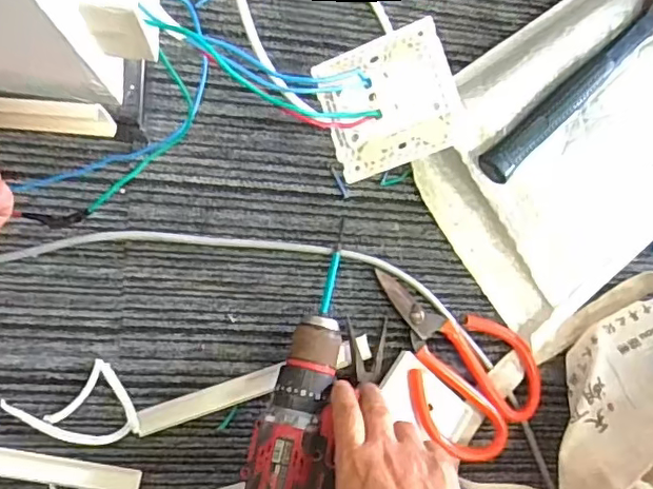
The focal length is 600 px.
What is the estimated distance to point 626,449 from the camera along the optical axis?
48.3cm

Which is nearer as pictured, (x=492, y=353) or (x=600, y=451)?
(x=600, y=451)

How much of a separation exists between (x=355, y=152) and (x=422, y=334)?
19.7cm

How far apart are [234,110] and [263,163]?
5.1cm

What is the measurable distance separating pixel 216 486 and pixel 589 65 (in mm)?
468

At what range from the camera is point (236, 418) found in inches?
19.97

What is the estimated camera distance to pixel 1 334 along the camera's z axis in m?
0.478

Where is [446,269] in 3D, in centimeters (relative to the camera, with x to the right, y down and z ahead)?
(10.8, 2.2, 54.0)

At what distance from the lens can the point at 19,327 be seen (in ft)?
1.576

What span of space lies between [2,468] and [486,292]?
43.0 centimetres

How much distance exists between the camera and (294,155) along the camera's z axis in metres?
0.512

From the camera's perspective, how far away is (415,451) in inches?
15.99

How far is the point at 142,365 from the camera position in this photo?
49.4 cm

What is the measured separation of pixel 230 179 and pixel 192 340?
0.139m

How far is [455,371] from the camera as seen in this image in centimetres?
54.0

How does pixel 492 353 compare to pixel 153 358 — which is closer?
pixel 153 358

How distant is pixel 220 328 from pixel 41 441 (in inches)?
6.53

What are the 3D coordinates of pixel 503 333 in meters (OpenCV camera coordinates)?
(0.160, 0.080, 0.539)

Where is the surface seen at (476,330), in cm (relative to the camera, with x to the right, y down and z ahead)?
(13.5, 7.7, 53.7)

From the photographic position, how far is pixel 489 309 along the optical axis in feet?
1.792
